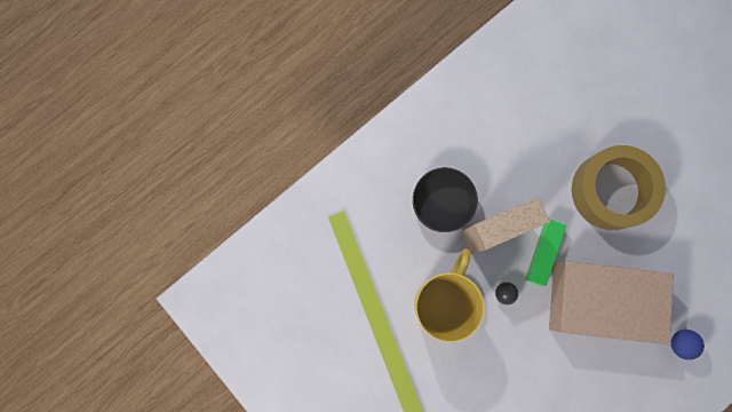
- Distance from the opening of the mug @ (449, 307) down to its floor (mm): 100
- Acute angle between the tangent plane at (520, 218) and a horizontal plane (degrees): 0
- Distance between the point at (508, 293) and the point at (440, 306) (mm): 91
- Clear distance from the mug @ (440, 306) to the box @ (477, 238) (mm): 10
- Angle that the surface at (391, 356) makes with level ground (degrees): 0
